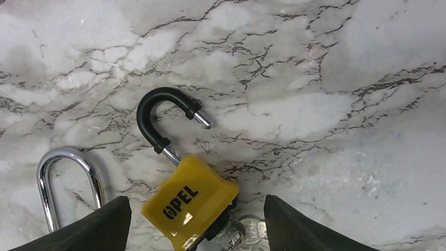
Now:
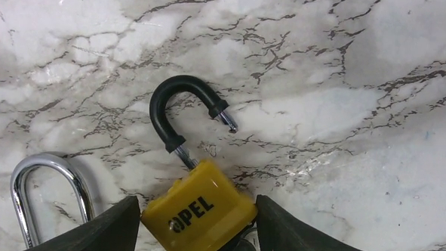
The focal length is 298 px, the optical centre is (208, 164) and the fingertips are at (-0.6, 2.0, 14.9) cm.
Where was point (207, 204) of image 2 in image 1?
[192, 191]
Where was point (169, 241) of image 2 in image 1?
[165, 226]
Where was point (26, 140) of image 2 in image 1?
[51, 135]
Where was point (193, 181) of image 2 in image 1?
[179, 174]
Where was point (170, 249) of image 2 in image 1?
[166, 233]
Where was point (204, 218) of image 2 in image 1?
[191, 203]
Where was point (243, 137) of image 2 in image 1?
[233, 136]
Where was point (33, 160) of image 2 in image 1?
[55, 153]
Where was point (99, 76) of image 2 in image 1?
[111, 82]
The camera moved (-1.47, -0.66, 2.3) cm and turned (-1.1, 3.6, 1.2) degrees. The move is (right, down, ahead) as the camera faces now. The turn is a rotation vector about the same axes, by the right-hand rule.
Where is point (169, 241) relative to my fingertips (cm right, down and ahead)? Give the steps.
In image 1: (165, 226)
Lens distortion: small
Corrected for the turn = (165, 226) rotated by (1.1, -3.6, -1.2) degrees = (147, 222)
Shift in x = 147 - 169 = -22 px
Pixels from centre = 147 - 208 = -61 px
Depth = (focal length × move right - pixels from centre × move ahead) / shift = (298 × (-1.47) - (-61) × 2.3) / (-22) = (-438.06 - (-140.3)) / (-22) = -297.76 / (-22) = 13.5 cm
Right of the camera = (x - centre x) × depth / focal length = (169 - 208) × 13.5 / 298 = -1.8 cm
Down from the camera = (y - centre y) × depth / focal length = (241 - 164) × 13.5 / 298 = 3.5 cm
Offset = (right, down, depth) - fingertips = (-1.8, 3.5, 13.5) - (-0.6, 2.0, 14.9) = (-1.2, 1.5, -1.4) cm
Between the fingers? yes
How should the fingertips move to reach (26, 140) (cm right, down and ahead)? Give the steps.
In image 1: (51, 135)
Lens distortion: small
Corrected for the turn = (51, 135) rotated by (1.1, -3.6, -1.2) degrees = (25, 132)
Shift in y = 132 - 140 = -8 px, too small to triangulate
Depth by eye ≈ 15.5 cm
Right of the camera = (x - centre x) × depth / focal length = (26 - 208) × 15.5 / 298 = -9.5 cm
Down from the camera = (y - centre y) × depth / focal length = (140 - 164) × 15.5 / 298 = -1.2 cm
Offset = (right, down, depth) - fingertips = (-9.5, -1.2, 15.5) - (-0.6, 2.0, 14.9) = (-8.9, -3.2, 0.6) cm
Between the fingers? no
